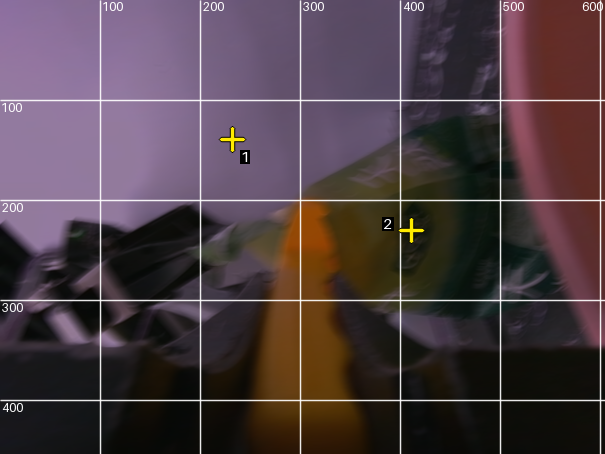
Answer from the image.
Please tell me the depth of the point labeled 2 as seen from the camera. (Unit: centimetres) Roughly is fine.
about 22 centimetres

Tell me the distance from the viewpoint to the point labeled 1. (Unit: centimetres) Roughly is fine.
about 74 centimetres

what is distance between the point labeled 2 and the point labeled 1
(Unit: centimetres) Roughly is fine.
about 59 centimetres

